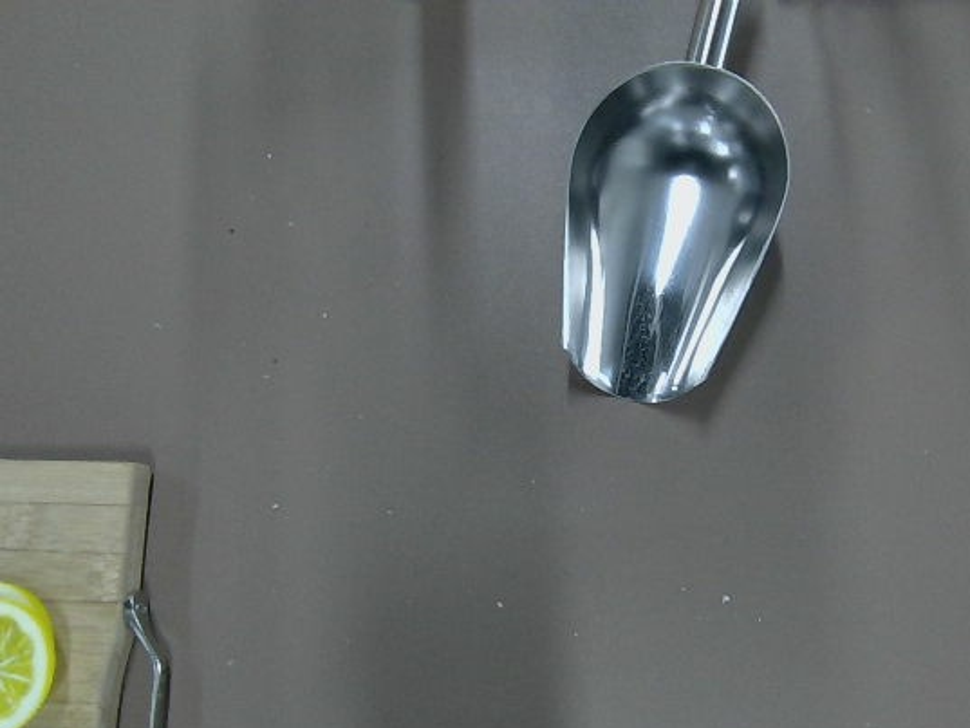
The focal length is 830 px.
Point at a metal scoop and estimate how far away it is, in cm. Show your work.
Pixel: (680, 170)
Edges: (664, 399), (687, 60)
Span in pixels = √((687 − 664)² + (399 − 60)²) = 340 px
Actual span ≈ 15.2 cm
Depth = focal length × actual span / span in pixels = 830 × 15.2 / 340 = 37.1 cm
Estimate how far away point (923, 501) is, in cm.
38.0
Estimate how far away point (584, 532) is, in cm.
38.8
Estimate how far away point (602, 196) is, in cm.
37.9
